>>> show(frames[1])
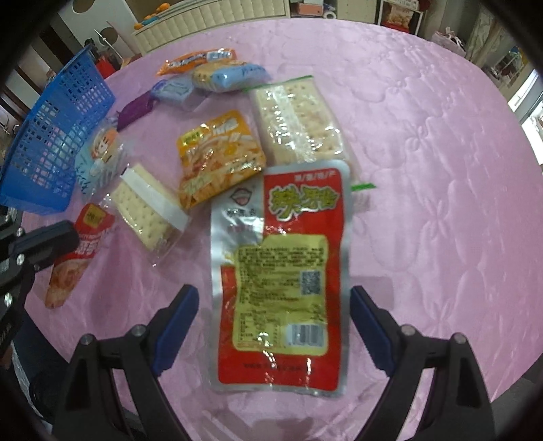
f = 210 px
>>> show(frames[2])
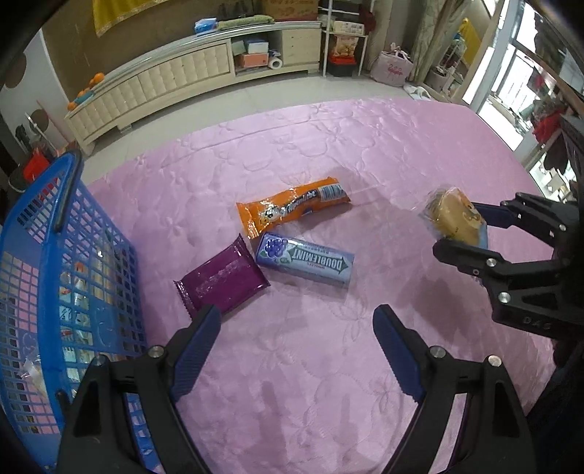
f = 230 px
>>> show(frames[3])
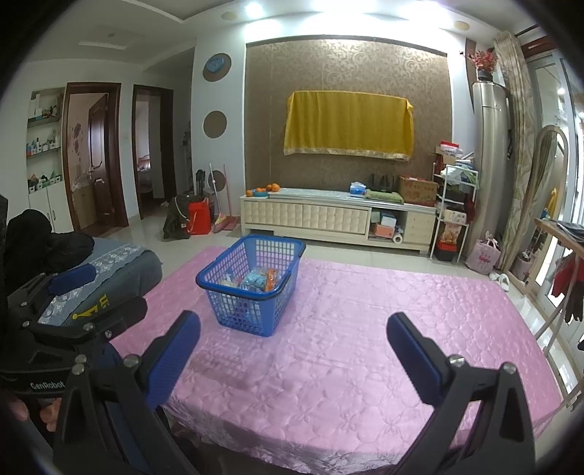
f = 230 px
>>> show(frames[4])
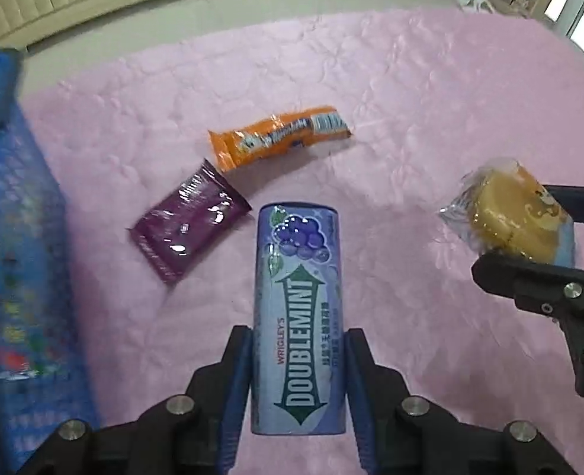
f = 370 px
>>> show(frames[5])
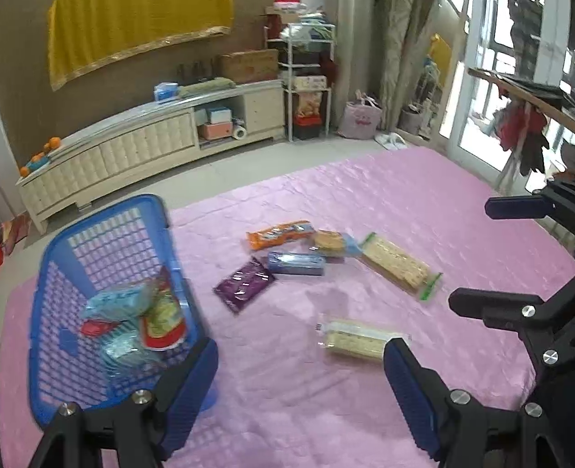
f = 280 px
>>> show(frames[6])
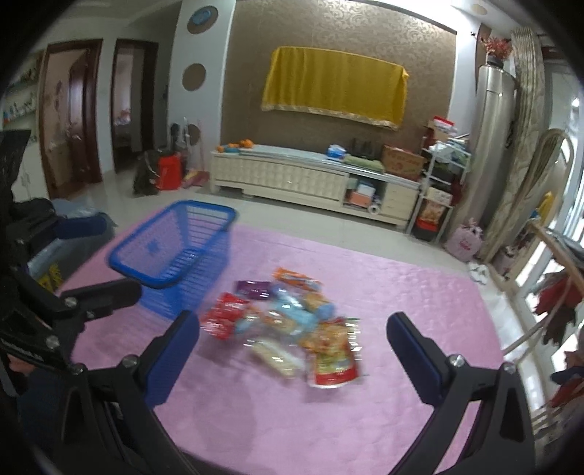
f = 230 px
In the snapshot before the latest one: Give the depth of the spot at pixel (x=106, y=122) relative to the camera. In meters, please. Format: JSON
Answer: {"value_m": 1.270}
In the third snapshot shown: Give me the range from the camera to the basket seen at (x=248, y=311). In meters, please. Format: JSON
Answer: {"value_m": 0.402}
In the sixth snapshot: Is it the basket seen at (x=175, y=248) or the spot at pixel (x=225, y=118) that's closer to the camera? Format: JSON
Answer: {"value": "basket seen at (x=175, y=248)"}
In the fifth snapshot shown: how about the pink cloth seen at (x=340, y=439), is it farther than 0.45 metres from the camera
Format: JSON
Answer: {"value": false}
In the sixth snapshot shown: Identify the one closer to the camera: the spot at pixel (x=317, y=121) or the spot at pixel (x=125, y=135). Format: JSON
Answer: {"value": "spot at pixel (x=317, y=121)"}
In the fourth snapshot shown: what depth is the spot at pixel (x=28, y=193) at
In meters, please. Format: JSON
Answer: {"value_m": 0.168}
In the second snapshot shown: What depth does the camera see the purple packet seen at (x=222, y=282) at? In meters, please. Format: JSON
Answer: {"value_m": 0.187}
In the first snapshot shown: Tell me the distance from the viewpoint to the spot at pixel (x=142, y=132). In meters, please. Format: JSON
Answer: {"value_m": 0.176}
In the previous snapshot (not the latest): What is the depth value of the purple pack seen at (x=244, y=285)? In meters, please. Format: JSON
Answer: {"value_m": 0.371}
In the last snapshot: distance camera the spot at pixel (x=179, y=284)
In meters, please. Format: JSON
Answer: {"value_m": 0.309}
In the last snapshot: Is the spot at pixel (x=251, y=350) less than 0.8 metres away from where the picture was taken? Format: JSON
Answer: {"value": true}
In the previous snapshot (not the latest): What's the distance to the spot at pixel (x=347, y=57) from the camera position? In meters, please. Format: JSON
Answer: {"value_m": 1.570}
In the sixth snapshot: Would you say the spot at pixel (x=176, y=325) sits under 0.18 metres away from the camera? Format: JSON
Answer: {"value": true}
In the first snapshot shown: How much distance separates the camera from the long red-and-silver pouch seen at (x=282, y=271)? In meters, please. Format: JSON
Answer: {"value_m": 0.118}
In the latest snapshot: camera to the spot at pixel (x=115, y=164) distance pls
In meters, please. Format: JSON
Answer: {"value_m": 2.178}
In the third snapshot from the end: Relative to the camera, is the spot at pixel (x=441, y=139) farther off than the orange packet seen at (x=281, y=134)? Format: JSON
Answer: {"value": true}
